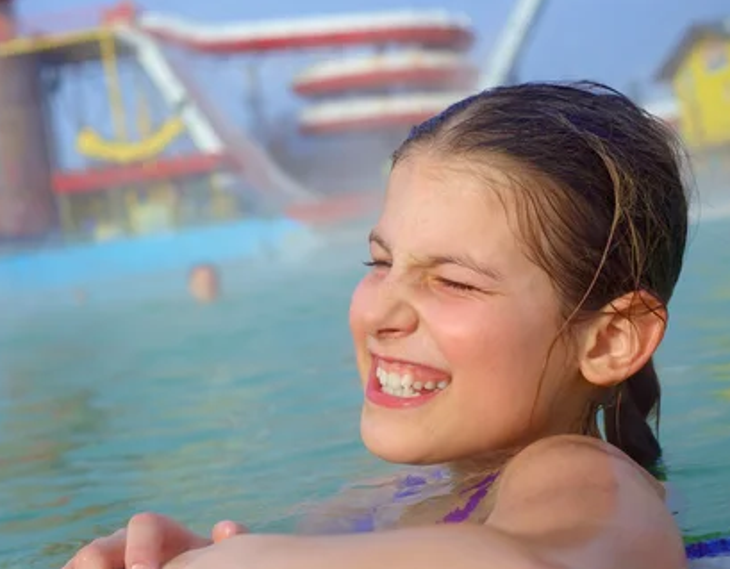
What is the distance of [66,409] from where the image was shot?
13.8 feet

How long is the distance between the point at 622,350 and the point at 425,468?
509 mm

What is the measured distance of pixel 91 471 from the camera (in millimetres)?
2901

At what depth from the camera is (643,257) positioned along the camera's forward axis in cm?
145

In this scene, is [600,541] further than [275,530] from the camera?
No

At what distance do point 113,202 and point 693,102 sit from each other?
1068 centimetres

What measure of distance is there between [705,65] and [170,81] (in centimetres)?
957

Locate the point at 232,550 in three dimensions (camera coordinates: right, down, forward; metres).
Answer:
(-0.13, 0.26, 1.19)

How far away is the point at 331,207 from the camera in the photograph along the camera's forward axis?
18.1 m

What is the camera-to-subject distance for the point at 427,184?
1.45m

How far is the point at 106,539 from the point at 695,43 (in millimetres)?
22486

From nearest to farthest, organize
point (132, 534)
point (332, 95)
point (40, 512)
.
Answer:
point (132, 534)
point (40, 512)
point (332, 95)

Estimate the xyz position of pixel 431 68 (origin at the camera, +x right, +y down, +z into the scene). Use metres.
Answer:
(1.17, -3.85, 22.19)

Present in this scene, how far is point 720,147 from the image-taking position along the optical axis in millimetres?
20135

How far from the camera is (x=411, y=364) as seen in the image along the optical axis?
1412 mm

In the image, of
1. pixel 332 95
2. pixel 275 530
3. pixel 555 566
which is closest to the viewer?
pixel 555 566

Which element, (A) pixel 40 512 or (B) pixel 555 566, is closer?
(B) pixel 555 566

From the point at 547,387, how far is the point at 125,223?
1906cm

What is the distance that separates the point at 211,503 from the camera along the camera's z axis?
238cm

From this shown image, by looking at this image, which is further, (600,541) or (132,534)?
(132,534)

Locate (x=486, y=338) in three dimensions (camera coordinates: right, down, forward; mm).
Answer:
(133, 59, 1361)

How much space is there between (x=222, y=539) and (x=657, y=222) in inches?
24.7

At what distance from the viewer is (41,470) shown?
3.02 meters
